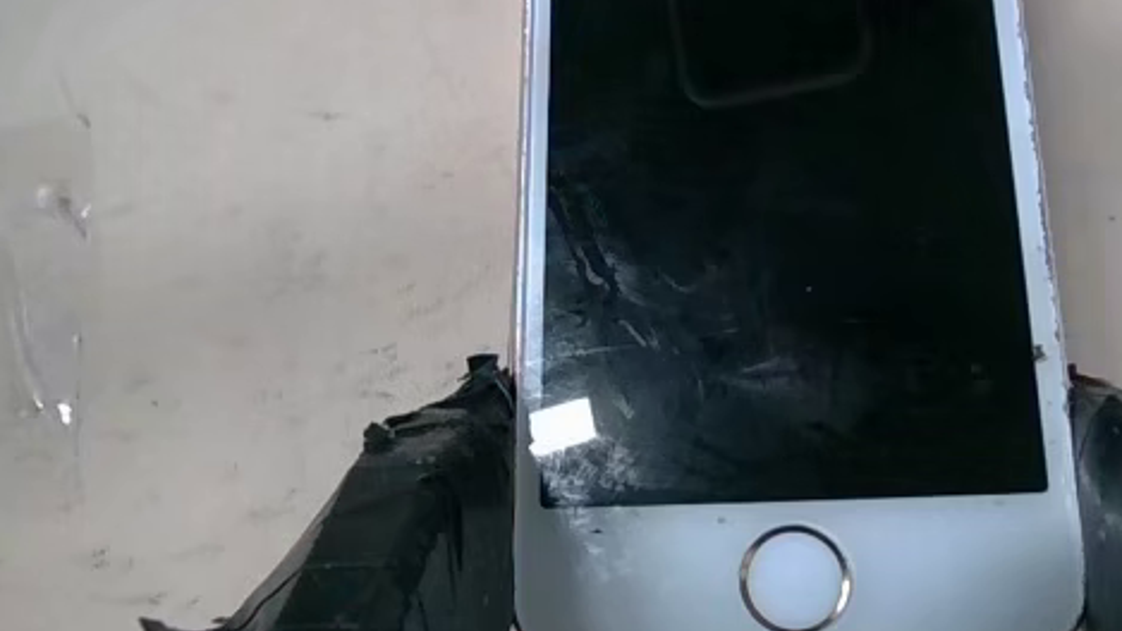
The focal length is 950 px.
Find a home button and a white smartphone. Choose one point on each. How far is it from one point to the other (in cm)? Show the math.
Home button: pixel (795, 579), depth ≈ 8.9 cm
White smartphone: pixel (795, 424), depth ≈ 9.3 cm
Difference in the image plane ≈ 1.4 cm
Depth difference = 9.3 - 8.9 = 0.4 cm
Distance = √(difference in the image plane² + depth difference²) = √(1.4² + 0.4²) = 1.5 cm
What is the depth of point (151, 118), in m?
0.136
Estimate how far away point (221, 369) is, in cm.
12.7
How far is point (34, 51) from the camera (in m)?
0.139
